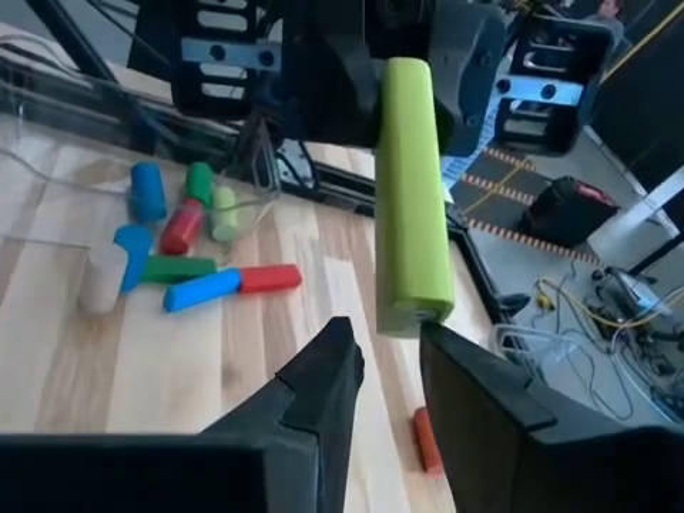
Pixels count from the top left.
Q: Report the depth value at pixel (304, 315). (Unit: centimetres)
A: 51 cm
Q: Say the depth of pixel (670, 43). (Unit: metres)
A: 3.87 m
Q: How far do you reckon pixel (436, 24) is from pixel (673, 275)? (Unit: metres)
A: 3.96 m
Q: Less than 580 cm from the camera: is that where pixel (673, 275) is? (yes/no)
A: yes
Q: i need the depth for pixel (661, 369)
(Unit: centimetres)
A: 271 cm
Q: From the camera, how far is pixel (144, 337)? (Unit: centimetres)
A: 41 cm
